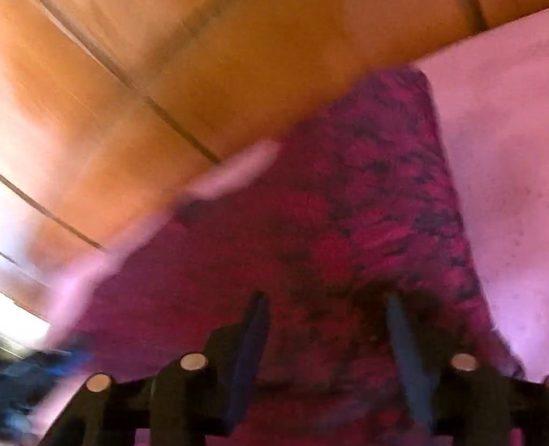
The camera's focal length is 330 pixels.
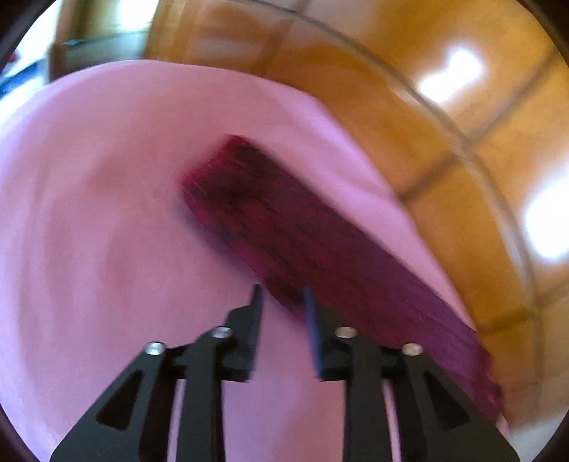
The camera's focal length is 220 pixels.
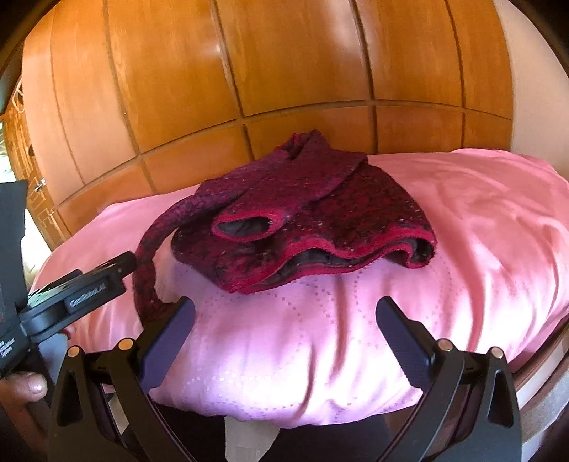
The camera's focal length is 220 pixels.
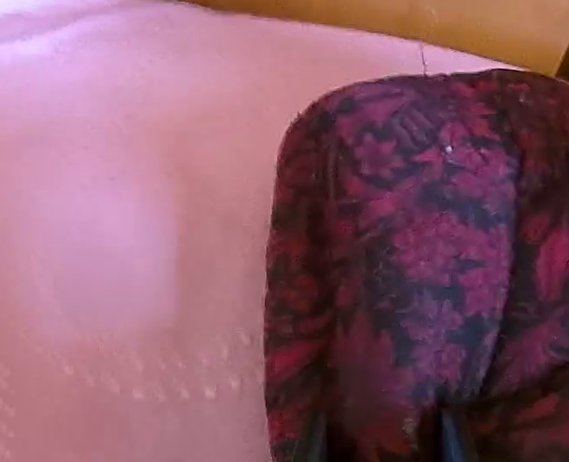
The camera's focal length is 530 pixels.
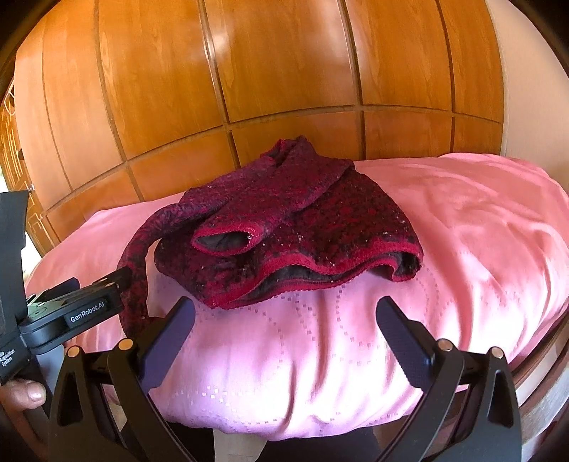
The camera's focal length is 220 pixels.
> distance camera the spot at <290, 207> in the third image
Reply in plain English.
Looks like 24.6 cm.
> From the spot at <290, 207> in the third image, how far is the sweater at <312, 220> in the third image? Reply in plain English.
approx 2.8 cm
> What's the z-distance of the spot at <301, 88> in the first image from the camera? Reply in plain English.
37.4 cm from the camera.
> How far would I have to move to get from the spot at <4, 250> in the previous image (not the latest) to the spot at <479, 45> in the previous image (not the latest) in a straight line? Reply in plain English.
Looks like 43.0 cm.
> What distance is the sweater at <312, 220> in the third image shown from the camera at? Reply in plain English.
The depth is 24.3 cm.
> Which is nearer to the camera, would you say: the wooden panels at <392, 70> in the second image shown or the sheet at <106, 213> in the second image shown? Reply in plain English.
The sheet is in front.
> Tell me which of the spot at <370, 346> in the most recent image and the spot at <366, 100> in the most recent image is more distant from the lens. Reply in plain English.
That's the spot at <366, 100> in the most recent image.
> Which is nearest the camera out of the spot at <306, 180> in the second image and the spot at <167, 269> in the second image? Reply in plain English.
the spot at <167, 269> in the second image
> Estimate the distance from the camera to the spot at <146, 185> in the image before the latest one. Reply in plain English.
It's 29.3 cm away.
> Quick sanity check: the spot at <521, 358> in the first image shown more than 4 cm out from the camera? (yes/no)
yes
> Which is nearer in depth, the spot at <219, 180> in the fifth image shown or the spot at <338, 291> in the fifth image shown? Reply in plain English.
Looks like the spot at <338, 291> in the fifth image shown.
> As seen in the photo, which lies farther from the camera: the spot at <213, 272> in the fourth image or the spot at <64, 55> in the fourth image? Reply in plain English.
The spot at <64, 55> in the fourth image is the farther one.
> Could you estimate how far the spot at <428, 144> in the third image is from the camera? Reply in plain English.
I'd say 59.2 cm.
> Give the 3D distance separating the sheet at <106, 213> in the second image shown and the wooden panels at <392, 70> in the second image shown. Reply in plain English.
Around 41.3 cm.
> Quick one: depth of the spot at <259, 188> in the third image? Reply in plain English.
I'd estimate 33.1 cm.
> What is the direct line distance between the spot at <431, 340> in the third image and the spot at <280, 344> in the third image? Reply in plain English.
I get 15.2 cm.
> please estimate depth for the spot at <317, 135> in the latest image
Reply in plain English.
Approximately 60.0 cm.
